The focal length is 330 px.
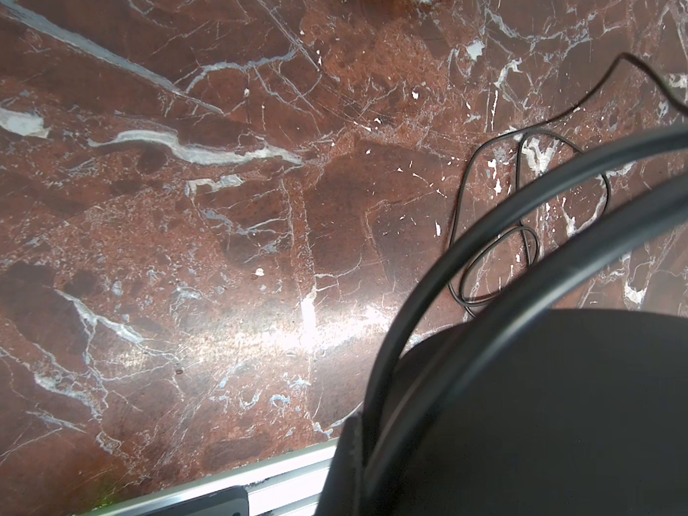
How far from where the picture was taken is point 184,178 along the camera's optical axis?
0.232 meters

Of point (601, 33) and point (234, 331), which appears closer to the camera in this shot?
point (234, 331)

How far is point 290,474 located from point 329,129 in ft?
0.904

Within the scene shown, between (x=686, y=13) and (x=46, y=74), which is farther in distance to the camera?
(x=686, y=13)

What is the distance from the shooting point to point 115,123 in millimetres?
214

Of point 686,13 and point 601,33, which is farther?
point 686,13

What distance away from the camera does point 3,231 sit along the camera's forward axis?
0.206m

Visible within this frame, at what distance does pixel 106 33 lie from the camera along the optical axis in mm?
205

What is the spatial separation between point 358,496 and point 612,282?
0.527 metres

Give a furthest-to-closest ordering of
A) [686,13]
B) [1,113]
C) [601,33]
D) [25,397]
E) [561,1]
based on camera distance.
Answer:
[686,13]
[601,33]
[561,1]
[25,397]
[1,113]

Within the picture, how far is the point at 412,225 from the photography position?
0.984 feet

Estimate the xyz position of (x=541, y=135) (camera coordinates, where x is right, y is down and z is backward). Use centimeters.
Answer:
(21.8, -12.7, -33.9)

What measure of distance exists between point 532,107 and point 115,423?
0.445 m

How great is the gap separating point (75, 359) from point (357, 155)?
232 mm

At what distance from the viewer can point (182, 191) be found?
23.2 centimetres

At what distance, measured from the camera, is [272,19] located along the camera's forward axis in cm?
23.2

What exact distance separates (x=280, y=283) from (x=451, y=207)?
0.570 feet

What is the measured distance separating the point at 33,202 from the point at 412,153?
0.849ft

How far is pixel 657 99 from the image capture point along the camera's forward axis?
40.5cm

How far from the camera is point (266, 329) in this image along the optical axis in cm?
26.9

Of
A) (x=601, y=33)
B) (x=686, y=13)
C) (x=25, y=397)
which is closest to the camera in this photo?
(x=25, y=397)

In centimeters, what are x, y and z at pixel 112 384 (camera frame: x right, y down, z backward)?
(-15.2, 7.9, -23.9)

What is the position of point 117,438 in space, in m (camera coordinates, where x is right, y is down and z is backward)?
(-0.154, 0.116, -0.246)
